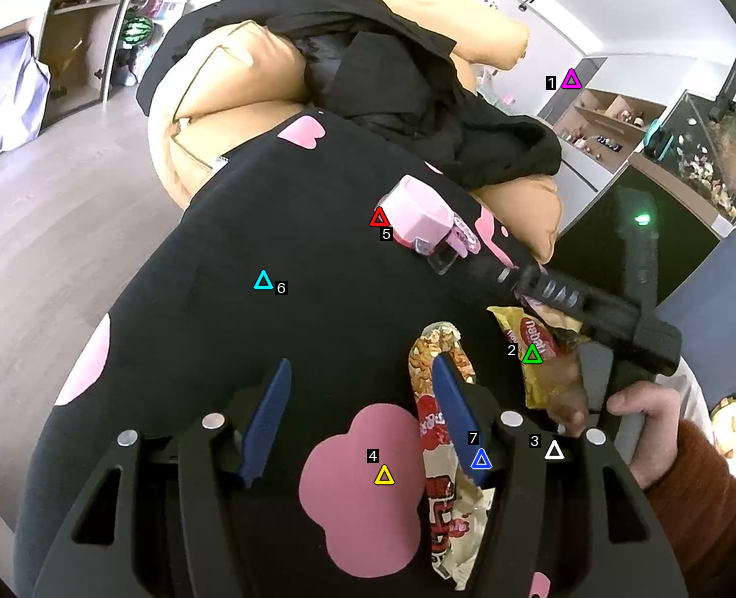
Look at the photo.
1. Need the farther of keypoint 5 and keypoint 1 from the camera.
Keypoint 1 is farther.
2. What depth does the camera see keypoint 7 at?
6.8 cm, roughly.
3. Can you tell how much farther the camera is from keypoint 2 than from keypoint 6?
Keypoint 2 is 9.6 cm farther back.
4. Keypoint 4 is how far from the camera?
I'd estimate 12.7 cm.
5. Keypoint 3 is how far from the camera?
It's 6.7 cm away.
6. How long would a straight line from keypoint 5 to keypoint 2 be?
Looks like 18.4 cm.
